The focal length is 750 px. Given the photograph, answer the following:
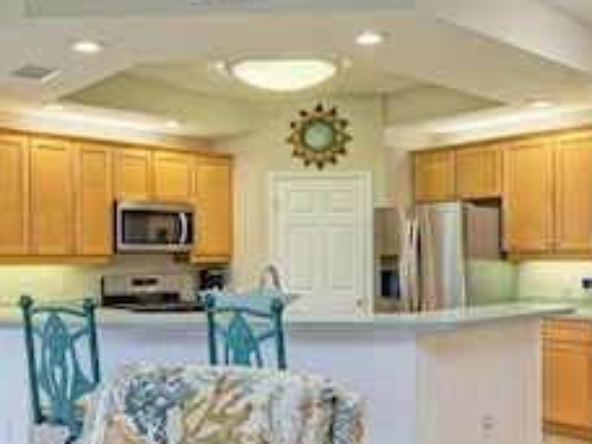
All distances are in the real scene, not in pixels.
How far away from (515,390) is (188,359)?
178 centimetres

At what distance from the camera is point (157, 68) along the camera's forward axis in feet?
18.6

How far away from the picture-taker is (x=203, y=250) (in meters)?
6.64

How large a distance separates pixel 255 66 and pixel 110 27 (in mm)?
950

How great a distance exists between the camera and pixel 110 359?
11.9 feet

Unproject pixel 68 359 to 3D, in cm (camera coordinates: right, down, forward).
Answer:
(-99, 60, 323)

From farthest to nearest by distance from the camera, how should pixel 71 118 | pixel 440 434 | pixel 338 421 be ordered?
pixel 71 118, pixel 440 434, pixel 338 421

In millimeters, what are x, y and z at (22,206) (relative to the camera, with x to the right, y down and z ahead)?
(-2009, -108, 5458)

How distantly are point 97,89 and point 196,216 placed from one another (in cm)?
144

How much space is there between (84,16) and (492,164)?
3.79 meters

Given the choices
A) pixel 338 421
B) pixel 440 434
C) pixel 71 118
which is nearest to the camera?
pixel 338 421

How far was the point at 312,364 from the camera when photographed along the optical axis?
11.5ft

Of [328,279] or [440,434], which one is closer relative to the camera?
[440,434]

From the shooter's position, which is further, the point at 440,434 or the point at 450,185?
the point at 450,185

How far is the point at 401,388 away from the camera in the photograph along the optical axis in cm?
341

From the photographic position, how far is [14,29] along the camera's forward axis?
367cm

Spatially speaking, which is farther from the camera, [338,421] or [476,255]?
[476,255]

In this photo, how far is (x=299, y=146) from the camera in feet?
21.5

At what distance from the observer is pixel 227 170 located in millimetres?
6809

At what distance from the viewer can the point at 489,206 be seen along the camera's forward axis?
20.6 feet

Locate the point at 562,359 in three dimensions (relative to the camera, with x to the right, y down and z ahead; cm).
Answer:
(191, 99, 533)

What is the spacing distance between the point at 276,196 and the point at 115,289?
1.59 metres

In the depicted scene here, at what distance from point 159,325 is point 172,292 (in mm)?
3173
